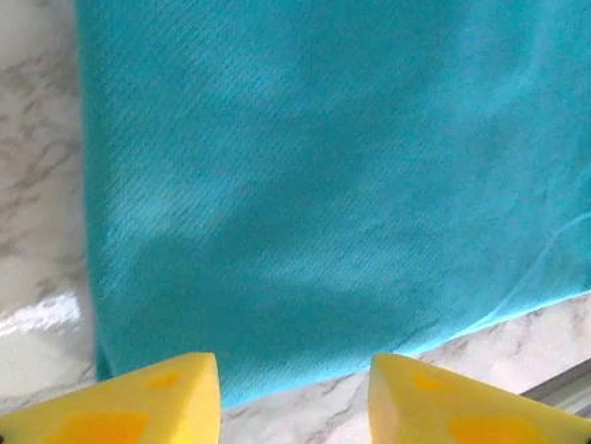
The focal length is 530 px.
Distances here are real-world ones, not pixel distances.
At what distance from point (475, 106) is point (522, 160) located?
3.5 centimetres

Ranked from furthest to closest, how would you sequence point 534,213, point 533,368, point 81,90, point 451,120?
point 533,368
point 534,213
point 451,120
point 81,90

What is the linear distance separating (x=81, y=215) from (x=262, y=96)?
0.166 feet

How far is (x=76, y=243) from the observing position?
0.121 metres

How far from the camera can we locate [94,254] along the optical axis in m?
0.114

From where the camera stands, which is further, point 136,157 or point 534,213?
point 534,213

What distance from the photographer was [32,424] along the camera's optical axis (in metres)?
0.068

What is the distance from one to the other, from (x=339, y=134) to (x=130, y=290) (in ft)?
0.218

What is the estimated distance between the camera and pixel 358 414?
0.622ft

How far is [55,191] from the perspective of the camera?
11.6cm

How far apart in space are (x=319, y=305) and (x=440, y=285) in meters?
0.045

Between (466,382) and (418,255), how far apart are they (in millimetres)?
85

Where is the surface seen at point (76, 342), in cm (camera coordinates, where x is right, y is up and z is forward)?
(-5.2, -2.9, 12.7)

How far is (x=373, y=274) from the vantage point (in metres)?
0.155

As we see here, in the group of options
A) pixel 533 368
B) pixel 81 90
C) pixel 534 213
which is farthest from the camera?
pixel 533 368

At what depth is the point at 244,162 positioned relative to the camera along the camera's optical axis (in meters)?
0.129

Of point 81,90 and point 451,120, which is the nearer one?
point 81,90

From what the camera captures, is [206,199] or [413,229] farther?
[413,229]

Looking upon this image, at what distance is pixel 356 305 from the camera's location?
0.154 meters

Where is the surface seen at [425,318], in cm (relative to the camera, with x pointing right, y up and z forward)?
(4.1, -3.0, 16.8)

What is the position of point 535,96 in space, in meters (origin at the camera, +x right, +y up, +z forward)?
(0.083, 0.043, 0.183)

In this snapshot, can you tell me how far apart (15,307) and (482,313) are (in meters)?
0.144

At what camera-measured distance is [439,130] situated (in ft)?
0.524
